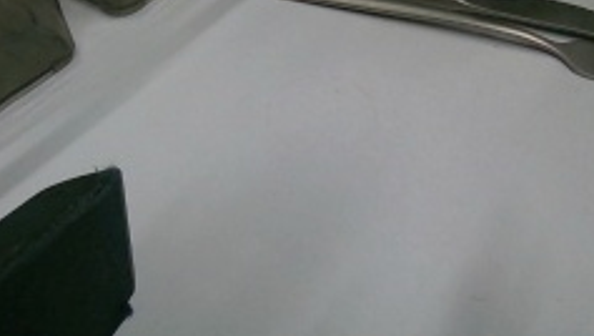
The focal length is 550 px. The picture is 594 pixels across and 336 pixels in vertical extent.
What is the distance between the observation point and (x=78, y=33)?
222 mm

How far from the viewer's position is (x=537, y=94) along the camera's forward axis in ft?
0.664

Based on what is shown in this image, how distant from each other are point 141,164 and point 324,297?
0.075 metres

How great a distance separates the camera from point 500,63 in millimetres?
212

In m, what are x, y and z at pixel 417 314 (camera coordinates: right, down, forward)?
(0.033, 0.041, 0.149)

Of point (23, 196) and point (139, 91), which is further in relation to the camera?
point (139, 91)

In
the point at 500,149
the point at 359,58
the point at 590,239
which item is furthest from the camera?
the point at 359,58

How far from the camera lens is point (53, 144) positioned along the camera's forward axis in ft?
0.615

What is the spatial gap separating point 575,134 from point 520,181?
3.4cm

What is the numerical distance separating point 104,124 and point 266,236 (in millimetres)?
73

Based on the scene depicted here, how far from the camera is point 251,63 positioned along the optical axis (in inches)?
8.35

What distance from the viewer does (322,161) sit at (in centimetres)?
18.2

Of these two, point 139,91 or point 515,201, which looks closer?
point 515,201

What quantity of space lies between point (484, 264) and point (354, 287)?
0.040 meters

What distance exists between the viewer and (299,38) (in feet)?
0.726

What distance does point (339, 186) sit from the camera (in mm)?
176

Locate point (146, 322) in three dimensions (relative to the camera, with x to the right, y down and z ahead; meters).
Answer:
(-0.040, 0.041, 0.150)

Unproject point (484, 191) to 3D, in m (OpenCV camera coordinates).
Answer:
(0.062, 0.008, 0.174)

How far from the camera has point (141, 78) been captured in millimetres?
207

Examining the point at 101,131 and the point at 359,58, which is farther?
the point at 359,58

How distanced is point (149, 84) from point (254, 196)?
65mm

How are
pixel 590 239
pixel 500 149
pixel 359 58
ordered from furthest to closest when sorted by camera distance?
pixel 359 58, pixel 500 149, pixel 590 239

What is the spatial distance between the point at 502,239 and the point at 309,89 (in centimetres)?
8.8
